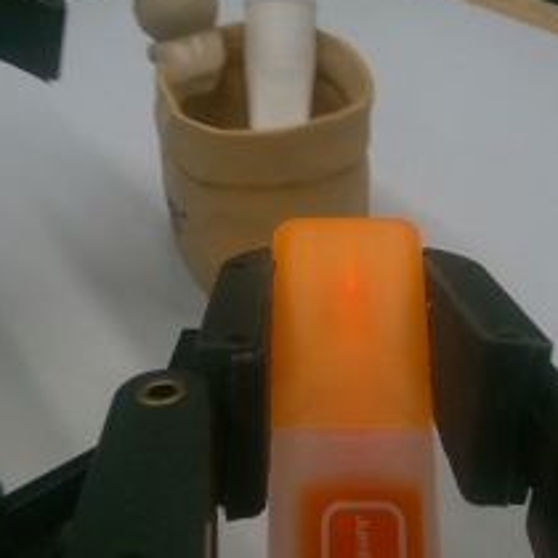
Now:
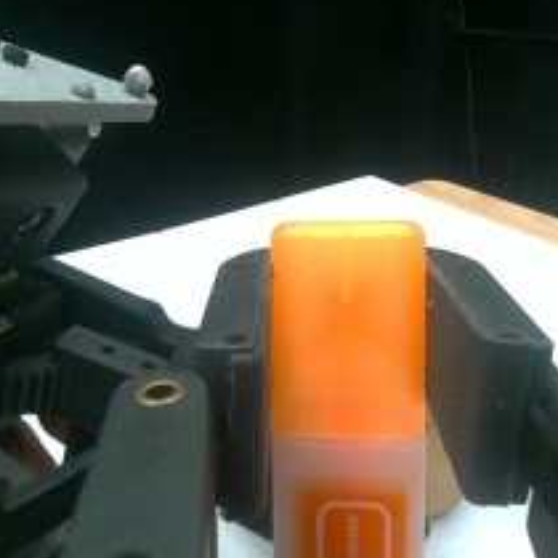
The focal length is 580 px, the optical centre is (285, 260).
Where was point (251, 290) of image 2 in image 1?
on the gripper
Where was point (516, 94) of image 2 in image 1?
out of view
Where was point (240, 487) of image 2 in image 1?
on the gripper
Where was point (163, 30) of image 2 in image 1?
out of view
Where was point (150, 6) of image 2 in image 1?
out of view
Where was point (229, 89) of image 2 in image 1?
out of view
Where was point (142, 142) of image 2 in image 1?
out of view
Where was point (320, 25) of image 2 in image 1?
out of view
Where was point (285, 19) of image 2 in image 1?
out of view
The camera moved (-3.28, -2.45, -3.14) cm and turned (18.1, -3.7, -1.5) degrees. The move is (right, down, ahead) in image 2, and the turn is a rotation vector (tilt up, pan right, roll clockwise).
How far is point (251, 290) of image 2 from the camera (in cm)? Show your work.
In image 1: it moves with the camera, so can't triangulate
Estimated depth ≈ 7.9 cm
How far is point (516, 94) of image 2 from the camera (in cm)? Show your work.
In image 1: out of view, so can't triangulate
Estimated depth ≈ 142.3 cm
